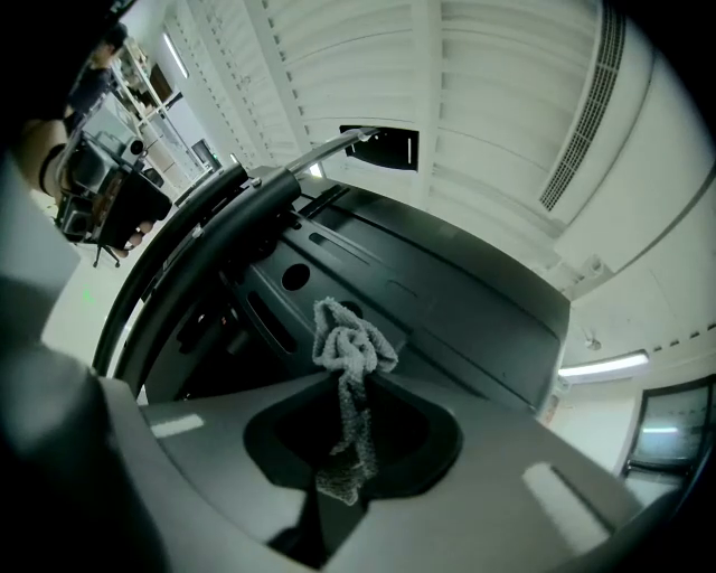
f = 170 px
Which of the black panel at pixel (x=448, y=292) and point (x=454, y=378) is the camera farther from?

I think the black panel at pixel (x=448, y=292).

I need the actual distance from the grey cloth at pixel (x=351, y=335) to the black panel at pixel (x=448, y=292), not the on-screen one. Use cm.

17.2 centimetres or so.

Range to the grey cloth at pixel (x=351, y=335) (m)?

Around 0.110 metres.

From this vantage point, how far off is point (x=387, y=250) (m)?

0.266 metres from the camera.

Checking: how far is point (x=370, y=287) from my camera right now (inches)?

5.6 inches.

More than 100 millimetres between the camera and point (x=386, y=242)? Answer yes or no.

yes

